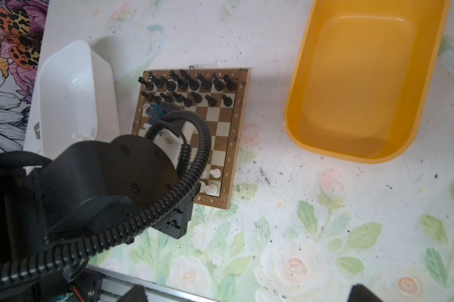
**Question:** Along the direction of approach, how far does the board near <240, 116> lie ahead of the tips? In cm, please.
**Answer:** 31 cm ahead.

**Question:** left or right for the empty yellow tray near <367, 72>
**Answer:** right

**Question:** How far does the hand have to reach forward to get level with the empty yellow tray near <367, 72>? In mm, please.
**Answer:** Something like 297 mm.

